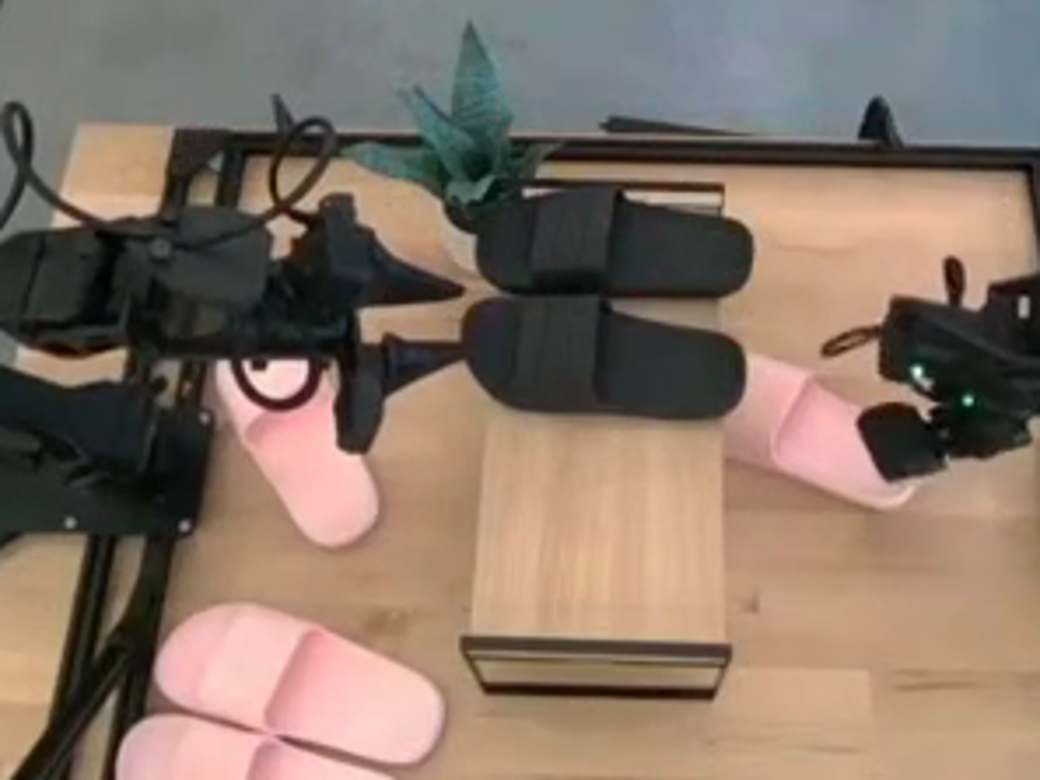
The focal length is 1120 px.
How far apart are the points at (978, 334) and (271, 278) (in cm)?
48.9
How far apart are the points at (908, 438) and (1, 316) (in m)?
0.64
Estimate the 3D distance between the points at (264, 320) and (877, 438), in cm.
47.7
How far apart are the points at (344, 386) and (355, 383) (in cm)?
0.8
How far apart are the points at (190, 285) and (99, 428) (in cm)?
35.7
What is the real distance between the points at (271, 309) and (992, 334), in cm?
49.5
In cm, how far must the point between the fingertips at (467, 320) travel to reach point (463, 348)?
3.1
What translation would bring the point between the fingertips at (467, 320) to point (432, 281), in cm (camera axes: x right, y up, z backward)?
-2.4, 2.7, 0.4
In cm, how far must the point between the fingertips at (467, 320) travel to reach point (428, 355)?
5.4
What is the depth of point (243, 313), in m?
0.70
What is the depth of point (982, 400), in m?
0.85
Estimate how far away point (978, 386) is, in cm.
84.9
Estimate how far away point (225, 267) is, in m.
0.62
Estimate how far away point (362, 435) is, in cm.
69.7
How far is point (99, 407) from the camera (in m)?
0.90
